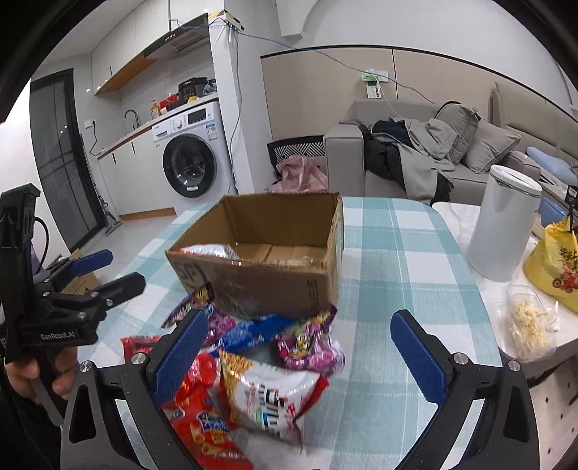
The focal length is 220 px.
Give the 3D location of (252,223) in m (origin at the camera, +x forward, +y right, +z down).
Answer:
(0.416, -0.090, -0.051)

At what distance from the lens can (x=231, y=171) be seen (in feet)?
5.118

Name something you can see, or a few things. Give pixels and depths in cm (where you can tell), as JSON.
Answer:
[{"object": "yellow bag", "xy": [556, 264]}, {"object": "white-and-red chip bag", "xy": [269, 394], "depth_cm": 15.6}, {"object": "blue wrapper", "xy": [249, 331], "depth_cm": 21.6}, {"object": "white lidded canister", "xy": [506, 224]}, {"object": "pink-purple packet", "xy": [311, 347], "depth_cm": 20.8}]

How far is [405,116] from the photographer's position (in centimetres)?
145.5

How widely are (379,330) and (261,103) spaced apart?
2004 mm

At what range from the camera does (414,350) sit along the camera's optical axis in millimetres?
78

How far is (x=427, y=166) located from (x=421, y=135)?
0.313 m

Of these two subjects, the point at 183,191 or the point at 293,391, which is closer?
the point at 293,391

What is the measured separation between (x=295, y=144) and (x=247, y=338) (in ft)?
6.489

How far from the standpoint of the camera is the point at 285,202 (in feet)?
1.213

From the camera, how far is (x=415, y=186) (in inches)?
41.20

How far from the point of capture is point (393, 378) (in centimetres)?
20.9

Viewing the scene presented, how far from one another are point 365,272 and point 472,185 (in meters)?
1.196

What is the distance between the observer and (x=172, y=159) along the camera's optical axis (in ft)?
5.001

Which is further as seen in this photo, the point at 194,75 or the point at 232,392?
the point at 194,75

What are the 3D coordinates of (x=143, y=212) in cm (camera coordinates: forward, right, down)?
(217.8, -190.2, -45.4)

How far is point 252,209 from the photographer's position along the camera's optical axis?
0.397 meters

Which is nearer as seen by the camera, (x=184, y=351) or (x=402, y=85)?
(x=184, y=351)
